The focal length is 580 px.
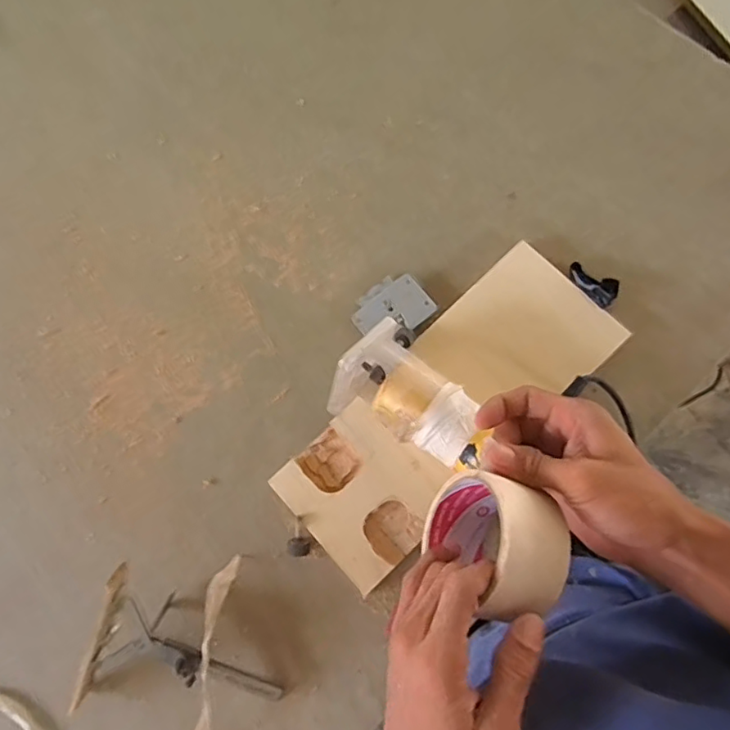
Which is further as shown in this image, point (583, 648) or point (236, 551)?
point (236, 551)

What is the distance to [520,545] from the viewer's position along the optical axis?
340 mm

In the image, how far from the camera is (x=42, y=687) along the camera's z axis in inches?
23.03

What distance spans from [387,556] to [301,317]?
272 millimetres

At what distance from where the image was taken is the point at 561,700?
355 millimetres

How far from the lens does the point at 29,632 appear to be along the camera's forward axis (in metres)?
0.604

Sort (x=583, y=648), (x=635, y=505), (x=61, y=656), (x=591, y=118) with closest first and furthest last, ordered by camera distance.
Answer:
(x=635, y=505) < (x=583, y=648) < (x=61, y=656) < (x=591, y=118)

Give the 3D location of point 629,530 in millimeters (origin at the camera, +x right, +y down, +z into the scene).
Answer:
(156, 98, 341)

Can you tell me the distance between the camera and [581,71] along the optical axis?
0.685m

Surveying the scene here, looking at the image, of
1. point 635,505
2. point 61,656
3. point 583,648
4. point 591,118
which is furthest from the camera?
point 591,118

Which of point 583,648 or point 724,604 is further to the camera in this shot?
point 583,648

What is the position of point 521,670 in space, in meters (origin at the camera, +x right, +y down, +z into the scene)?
(0.087, 0.169, 0.319)

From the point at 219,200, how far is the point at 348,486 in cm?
37.3

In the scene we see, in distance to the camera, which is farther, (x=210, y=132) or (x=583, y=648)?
(x=210, y=132)

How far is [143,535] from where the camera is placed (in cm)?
61.2

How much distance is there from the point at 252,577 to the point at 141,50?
0.665m

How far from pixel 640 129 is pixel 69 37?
735 millimetres

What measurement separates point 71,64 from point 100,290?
1.059 feet

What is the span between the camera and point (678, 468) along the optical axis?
4.224 feet

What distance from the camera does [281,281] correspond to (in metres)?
0.662

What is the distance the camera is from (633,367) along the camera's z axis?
0.589m

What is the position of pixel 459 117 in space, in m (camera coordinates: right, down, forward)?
(0.113, -0.295, 0.688)

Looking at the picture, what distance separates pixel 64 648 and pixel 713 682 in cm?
58.0
